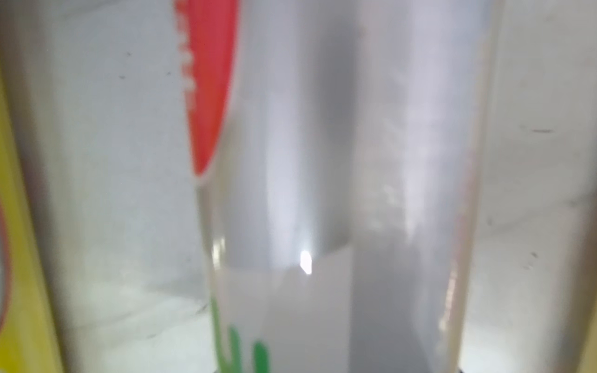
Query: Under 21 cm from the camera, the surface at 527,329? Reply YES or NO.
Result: YES
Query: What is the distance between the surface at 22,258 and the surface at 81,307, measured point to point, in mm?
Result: That's roughly 32 mm.
